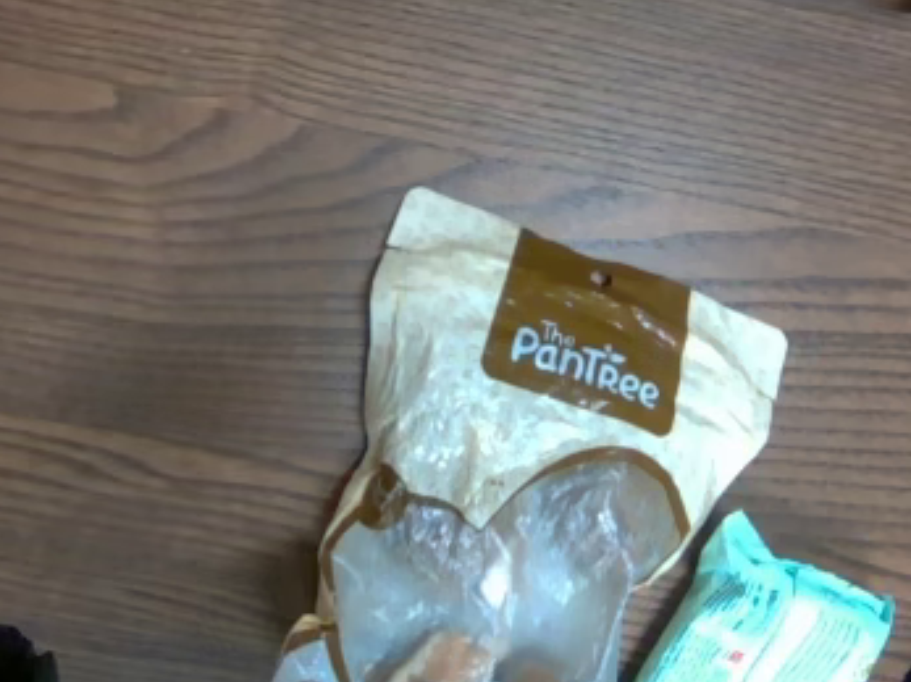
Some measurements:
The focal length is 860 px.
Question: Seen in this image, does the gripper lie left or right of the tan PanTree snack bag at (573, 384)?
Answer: left

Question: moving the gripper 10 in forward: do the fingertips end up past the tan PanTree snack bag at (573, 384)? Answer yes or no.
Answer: yes

